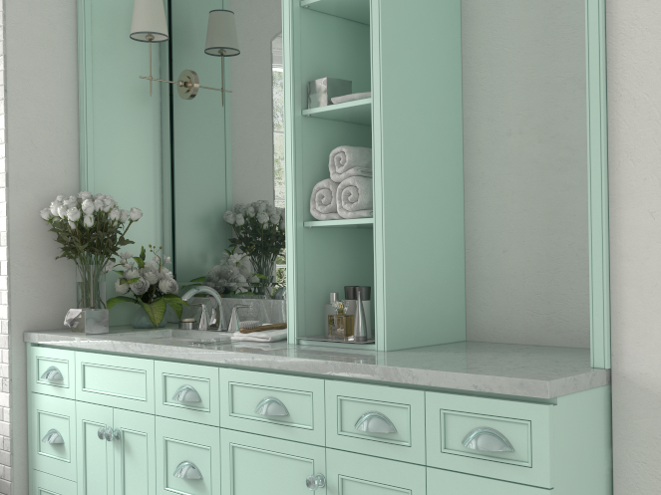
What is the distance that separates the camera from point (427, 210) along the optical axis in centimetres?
310

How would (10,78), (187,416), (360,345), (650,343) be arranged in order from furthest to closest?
(10,78) → (187,416) → (360,345) → (650,343)

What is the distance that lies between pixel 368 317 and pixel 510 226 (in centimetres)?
61

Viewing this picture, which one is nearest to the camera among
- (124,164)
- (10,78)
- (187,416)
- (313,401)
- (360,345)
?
(313,401)

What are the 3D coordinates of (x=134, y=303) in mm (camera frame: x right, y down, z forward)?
(-980, 281, 4515)

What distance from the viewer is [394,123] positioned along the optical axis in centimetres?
299

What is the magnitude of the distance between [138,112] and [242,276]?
106 cm

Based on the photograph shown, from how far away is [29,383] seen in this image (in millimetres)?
4160

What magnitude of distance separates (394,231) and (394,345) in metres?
0.38

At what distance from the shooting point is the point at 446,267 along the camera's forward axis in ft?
10.4

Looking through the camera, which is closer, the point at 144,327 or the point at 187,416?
the point at 187,416

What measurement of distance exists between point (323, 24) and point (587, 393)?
1801mm

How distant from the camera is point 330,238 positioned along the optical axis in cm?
340

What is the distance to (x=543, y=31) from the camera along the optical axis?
3005mm

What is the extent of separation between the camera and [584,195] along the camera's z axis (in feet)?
9.48

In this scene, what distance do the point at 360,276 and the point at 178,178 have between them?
1.45 m

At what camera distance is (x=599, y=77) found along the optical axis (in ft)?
7.78

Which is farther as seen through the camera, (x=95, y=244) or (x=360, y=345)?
(x=95, y=244)

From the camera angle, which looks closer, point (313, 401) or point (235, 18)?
point (313, 401)

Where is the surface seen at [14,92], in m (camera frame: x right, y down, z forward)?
(-1.44, -0.71, 4.18)

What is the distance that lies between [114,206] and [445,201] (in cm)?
171

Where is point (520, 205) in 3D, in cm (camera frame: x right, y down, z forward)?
(67, -15, 307)

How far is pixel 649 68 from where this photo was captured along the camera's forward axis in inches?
90.0
